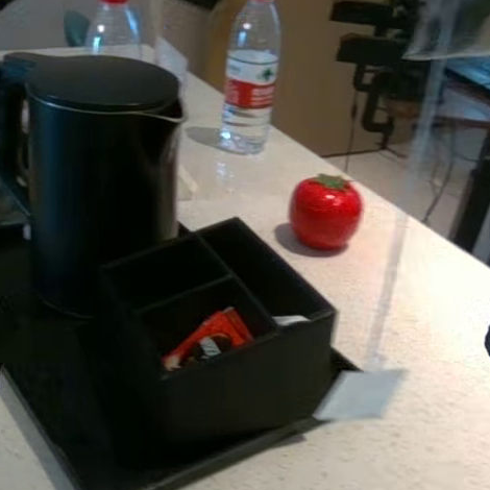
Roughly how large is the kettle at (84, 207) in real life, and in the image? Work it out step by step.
True span ≈ 21.6 cm
Edges: (80, 315), (90, 56)
Span in pixels = sqrt((90 - 80)^2 + (315 - 56)^2) = 259 px
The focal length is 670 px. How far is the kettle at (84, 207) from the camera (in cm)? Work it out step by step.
Distance = focal length * true span / span in pixels = 670 * 21.6 / 259 = 55.9 cm
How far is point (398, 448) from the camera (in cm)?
48.8
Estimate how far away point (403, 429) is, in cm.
50.4
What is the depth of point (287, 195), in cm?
81.8
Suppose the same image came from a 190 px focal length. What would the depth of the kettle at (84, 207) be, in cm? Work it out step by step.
Distance = focal length * true span / span in pixels = 190 * 21.6 / 259 = 15.8 cm
